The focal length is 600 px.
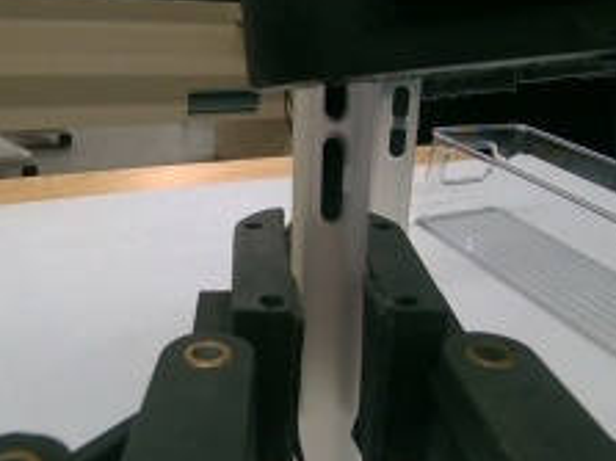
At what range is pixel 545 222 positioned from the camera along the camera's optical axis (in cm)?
48.3

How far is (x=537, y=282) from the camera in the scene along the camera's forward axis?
41.0 centimetres

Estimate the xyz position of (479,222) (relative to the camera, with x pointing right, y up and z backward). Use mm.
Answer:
(134, 7, -488)

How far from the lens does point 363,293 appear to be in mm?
76

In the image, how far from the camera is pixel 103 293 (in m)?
0.32

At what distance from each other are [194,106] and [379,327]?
5.176 ft

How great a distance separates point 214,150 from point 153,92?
81.3 centimetres

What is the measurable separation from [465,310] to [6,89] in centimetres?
128.8

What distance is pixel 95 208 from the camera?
0.42 m

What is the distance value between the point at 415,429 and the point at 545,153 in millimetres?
433

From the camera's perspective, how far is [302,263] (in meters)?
0.07

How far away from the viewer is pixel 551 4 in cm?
5.2

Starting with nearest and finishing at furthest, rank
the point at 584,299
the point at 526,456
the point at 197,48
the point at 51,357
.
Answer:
the point at 526,456
the point at 51,357
the point at 584,299
the point at 197,48

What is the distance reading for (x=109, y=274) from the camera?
343 millimetres

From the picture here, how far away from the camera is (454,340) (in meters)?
0.07

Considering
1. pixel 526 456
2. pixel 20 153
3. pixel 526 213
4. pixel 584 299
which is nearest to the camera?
pixel 526 456

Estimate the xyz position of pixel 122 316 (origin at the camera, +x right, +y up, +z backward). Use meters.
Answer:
(-0.098, -0.045, -0.309)

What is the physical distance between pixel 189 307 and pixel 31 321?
8.2 centimetres

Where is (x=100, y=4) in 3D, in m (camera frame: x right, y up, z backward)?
(-0.477, 0.521, -1.333)

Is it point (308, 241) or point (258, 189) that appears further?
point (258, 189)

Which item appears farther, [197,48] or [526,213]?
[197,48]

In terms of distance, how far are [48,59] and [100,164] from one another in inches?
29.69

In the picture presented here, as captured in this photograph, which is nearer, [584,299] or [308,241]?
[308,241]
